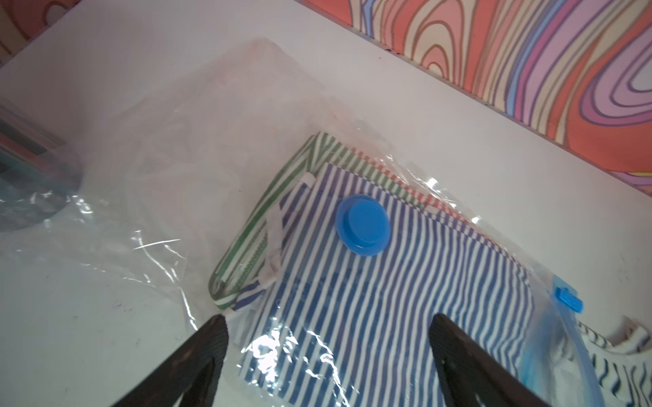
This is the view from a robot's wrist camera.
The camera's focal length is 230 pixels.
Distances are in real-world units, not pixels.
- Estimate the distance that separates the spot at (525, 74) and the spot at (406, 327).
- Just about 418 mm.
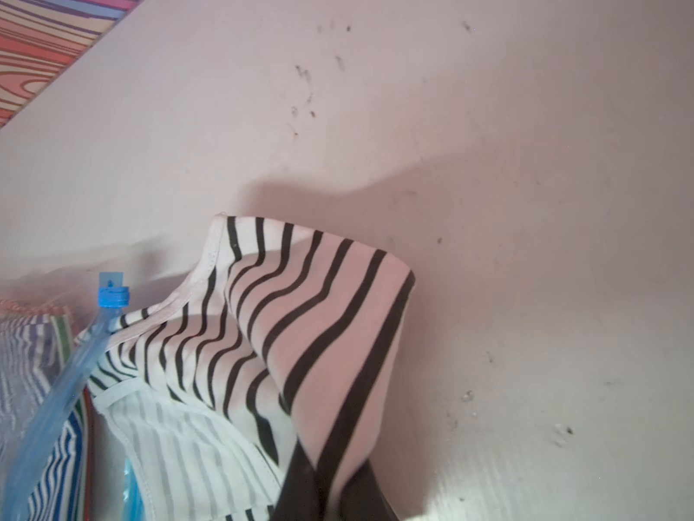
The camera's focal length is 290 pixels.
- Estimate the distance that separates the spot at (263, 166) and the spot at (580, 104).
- Just about 181 mm.
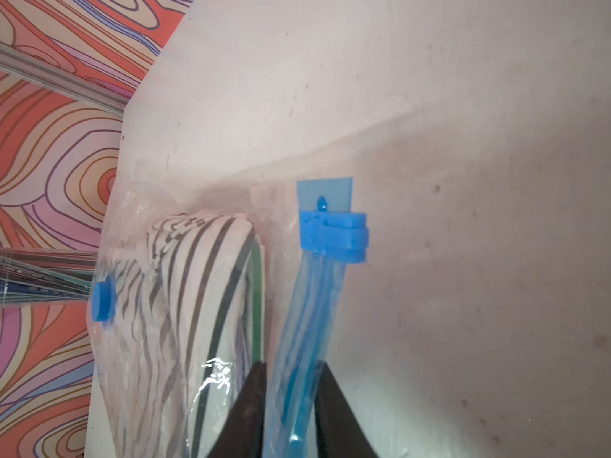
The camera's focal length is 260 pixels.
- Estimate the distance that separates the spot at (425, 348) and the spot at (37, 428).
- Just about 726 mm.
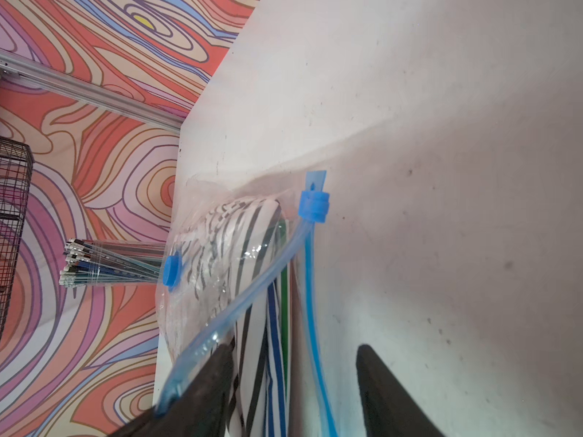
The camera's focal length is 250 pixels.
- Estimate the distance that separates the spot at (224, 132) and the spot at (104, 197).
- Just about 411 mm.
